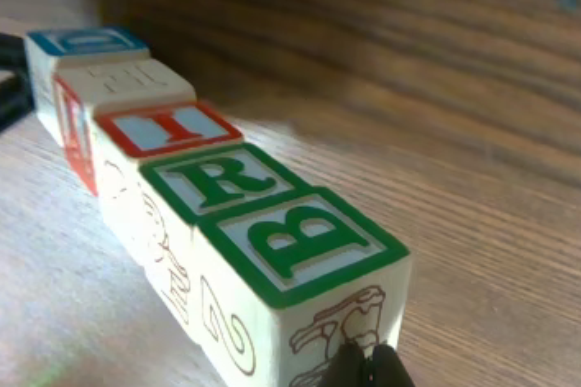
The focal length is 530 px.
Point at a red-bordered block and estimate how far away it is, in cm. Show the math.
Pixel: (156, 130)
Edge pixels: (112, 138), (223, 120)
Size in the image = √((223 - 112)² + (138 - 120)²) = 112 px
Real size ≈ 2.7 cm
Depth = focal length · real size / size in the image = 530 · 2.7 / 112 = 12.8 cm
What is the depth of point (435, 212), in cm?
15.6
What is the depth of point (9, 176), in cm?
26.4
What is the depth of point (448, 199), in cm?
15.2
